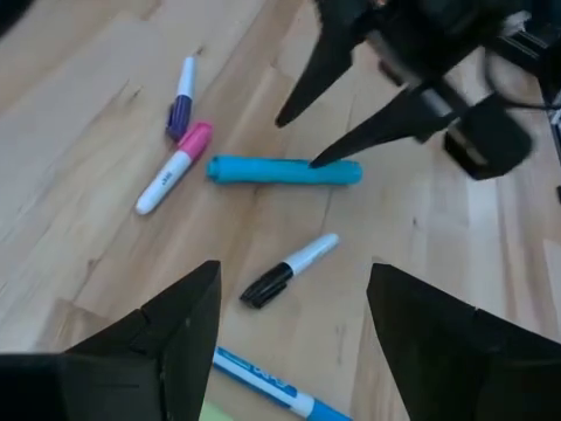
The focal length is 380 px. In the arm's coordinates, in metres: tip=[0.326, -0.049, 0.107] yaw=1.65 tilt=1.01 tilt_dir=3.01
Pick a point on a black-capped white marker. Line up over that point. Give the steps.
Black-capped white marker: pixel (269, 285)
Where the gripper would land: (214, 373)
Offset right in the image ≈ 0.027 m
Offset up in the image ≈ 0.049 m
Image right, in the arm's axes = (cos(yaw), sin(yaw)) = (cos(1.65), sin(1.65)) = (-0.079, 0.997)
Image up, in the arm's axes = (-sin(yaw), cos(yaw)) = (-0.997, -0.079)
Move = offset right × image right + offset up × image up = 0.027 × (-0.079, 0.997) + 0.049 × (-0.997, -0.079) = (-0.051, 0.023) m
Target = tip + move = (0.326, -0.049) + (-0.051, 0.023) = (0.275, -0.026) m
Distance to move = √((-0.051)² + 0.023²) = 0.056 m
Lined up already (within 0.02 m)? 0.056 ≥ 0.02, so no
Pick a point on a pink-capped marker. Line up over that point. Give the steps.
Pink-capped marker: pixel (194, 142)
Where the gripper would land: (214, 373)
Offset right in the image ≈ -0.030 m
Offset up in the image ≈ 0.144 m
Image right, in the arm's axes = (cos(yaw), sin(yaw)) = (cos(1.65), sin(1.65)) = (-0.079, 0.997)
Image up, in the arm's axes = (-sin(yaw), cos(yaw)) = (-0.997, -0.079)
Move = offset right × image right + offset up × image up = -0.030 × (-0.079, 0.997) + 0.144 × (-0.997, -0.079) = (-0.141, -0.041) m
Target = tip + move = (0.326, -0.049) + (-0.141, -0.041) = (0.185, -0.090) m
Distance to move = √((-0.141)² + (-0.041)²) = 0.147 m
Lined up already (within 0.02 m)? 0.147 ≥ 0.02, so no
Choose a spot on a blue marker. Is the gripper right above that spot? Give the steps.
Blue marker: pixel (264, 384)
Where the gripper would land: (214, 373)
Offset right in the image ≈ 0.026 m
Offset up in the image ≈ -0.005 m
Image right, in the arm's axes = (cos(yaw), sin(yaw)) = (cos(1.65), sin(1.65)) = (-0.079, 0.997)
Image up, in the arm's axes = (-sin(yaw), cos(yaw)) = (-0.997, -0.079)
Move = offset right × image right + offset up × image up = 0.026 × (-0.079, 0.997) + (-0.005) × (-0.997, -0.079) = (0.003, 0.026) m
Target = tip + move = (0.326, -0.049) + (0.003, 0.026) = (0.329, -0.023) m
Distance to move = √(0.003² + 0.026²) = 0.026 m
Lined up (within 0.02 m)? 0.026 ≥ 0.02, so no
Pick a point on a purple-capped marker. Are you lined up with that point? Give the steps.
Purple-capped marker: pixel (179, 121)
Where the gripper would land: (214, 373)
Offset right in the image ≈ -0.042 m
Offset up in the image ≈ 0.162 m
Image right, in the arm's axes = (cos(yaw), sin(yaw)) = (cos(1.65), sin(1.65)) = (-0.079, 0.997)
Image up, in the arm's axes = (-sin(yaw), cos(yaw)) = (-0.997, -0.079)
Move = offset right × image right + offset up × image up = -0.042 × (-0.079, 0.997) + 0.162 × (-0.997, -0.079) = (-0.158, -0.055) m
Target = tip + move = (0.326, -0.049) + (-0.158, -0.055) = (0.168, -0.104) m
Distance to move = √((-0.158)² + (-0.055)²) = 0.167 m
Lined up (within 0.02 m)? 0.167 ≥ 0.02, so no
